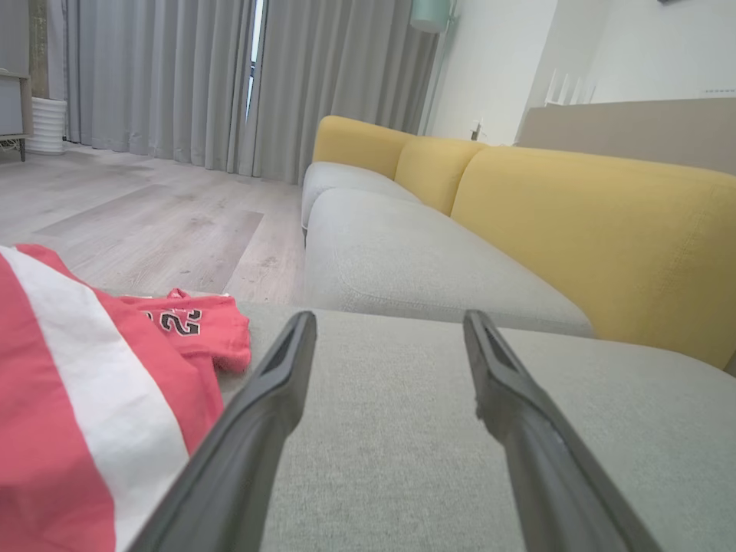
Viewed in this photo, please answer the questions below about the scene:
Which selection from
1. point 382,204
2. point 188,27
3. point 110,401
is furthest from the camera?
point 188,27

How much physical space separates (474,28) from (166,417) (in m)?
3.168

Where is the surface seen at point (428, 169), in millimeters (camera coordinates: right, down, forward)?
(334, -588, 2079)

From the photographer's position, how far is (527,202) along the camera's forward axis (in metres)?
1.152

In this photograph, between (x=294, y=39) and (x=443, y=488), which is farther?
(x=294, y=39)

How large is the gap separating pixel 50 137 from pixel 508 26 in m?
3.001

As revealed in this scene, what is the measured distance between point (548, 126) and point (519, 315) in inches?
51.71

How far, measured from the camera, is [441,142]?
2066 mm

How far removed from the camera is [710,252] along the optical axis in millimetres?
648

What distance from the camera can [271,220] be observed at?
2.214m

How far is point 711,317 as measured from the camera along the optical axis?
70.1 cm

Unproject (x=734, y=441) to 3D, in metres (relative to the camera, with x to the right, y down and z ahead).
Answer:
(0.372, 0.168, 0.339)

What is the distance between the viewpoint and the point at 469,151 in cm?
170.7

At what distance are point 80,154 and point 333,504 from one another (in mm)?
3546

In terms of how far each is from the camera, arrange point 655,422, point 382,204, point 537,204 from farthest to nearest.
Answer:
point 382,204, point 537,204, point 655,422

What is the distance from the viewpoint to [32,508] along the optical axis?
0.464 ft

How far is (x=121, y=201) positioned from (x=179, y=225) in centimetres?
45.8

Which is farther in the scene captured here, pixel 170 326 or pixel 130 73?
pixel 130 73

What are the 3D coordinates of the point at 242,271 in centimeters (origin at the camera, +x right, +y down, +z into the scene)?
(-47.7, -1.7, 146.2)

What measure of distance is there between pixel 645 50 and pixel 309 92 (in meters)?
2.621

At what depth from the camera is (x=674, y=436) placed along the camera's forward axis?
0.325 m

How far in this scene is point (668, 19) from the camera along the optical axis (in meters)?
1.397

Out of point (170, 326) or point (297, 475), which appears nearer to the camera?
point (297, 475)
